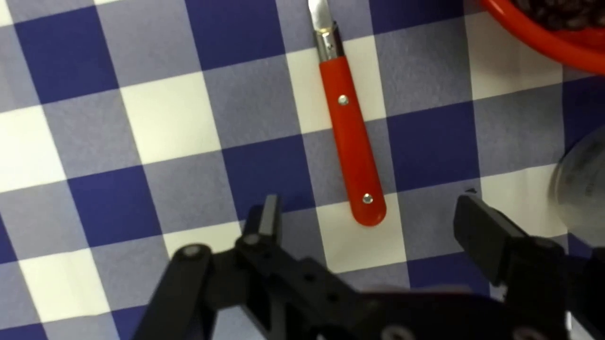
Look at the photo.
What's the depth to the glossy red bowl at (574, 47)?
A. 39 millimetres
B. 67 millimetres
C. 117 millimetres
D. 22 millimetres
C
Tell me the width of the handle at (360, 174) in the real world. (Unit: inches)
0.6 inches.
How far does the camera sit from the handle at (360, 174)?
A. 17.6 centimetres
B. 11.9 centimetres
A
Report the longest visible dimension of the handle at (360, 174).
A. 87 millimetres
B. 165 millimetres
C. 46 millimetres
A
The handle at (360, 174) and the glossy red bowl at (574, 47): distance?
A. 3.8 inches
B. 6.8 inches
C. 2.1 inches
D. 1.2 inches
A
